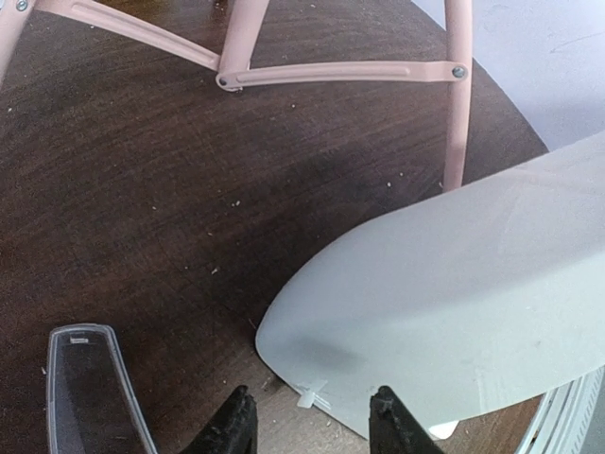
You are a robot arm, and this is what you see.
From where this photo was taken, how far away is the point at (250, 241)?
7.8 in.
Give me the direct distance from the point at (203, 379) to the point at (250, 241).
3.5 in.
The point at (141, 381) or the point at (171, 16): which one is nearer the camera?
The point at (141, 381).
In this image, is the point at (389, 398) over 7.1 in away from the camera?
No.
So how far away from us is the point at (262, 74) in this picture?
6.9 in.
